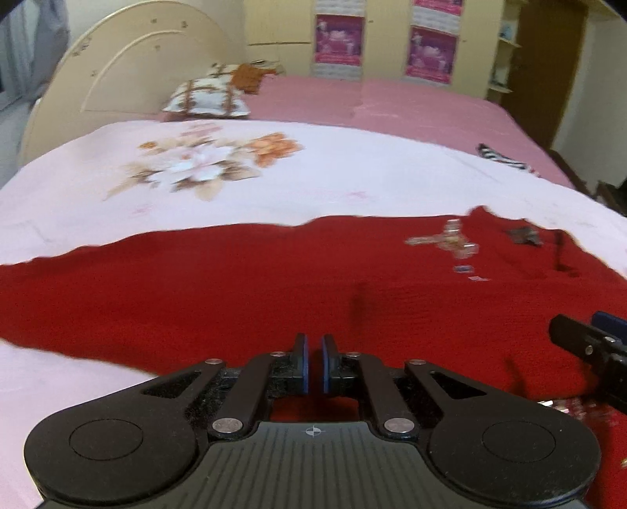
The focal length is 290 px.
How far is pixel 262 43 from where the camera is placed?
1838 millimetres

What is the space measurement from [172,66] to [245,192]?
146.1 centimetres

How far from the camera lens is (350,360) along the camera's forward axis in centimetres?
10.5

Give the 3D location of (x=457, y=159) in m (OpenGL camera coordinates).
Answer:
(0.199, 0.154, -0.349)

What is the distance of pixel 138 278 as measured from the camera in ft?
0.643

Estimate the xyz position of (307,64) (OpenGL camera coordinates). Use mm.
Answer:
(-55, 1682, -1946)

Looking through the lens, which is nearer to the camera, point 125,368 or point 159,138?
point 125,368

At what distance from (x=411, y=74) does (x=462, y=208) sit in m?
2.268

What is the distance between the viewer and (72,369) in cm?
14.9

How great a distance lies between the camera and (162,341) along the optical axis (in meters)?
0.164

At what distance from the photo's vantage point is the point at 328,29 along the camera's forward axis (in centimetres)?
168.9

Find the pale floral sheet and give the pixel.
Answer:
(352, 180)

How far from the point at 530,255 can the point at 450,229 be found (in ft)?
0.305

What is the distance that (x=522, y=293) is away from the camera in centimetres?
19.6

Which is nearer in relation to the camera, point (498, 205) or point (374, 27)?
point (498, 205)

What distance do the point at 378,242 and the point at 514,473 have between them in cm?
20.2

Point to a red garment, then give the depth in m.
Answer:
[234, 289], 0.194 m

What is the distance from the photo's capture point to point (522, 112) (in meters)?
2.074

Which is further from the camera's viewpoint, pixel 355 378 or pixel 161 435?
pixel 355 378
